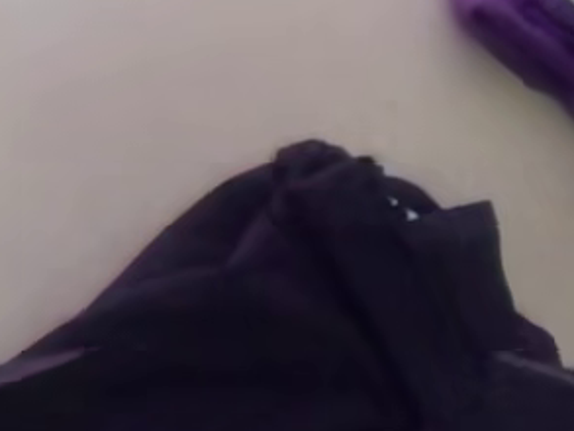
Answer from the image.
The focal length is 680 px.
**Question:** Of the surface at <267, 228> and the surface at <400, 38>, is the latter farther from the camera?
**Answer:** Yes.

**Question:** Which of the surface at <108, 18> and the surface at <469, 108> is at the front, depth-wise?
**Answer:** The surface at <108, 18>.

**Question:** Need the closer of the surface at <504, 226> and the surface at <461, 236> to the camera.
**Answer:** The surface at <461, 236>.

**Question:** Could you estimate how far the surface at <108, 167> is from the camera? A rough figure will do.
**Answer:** 32 centimeters.

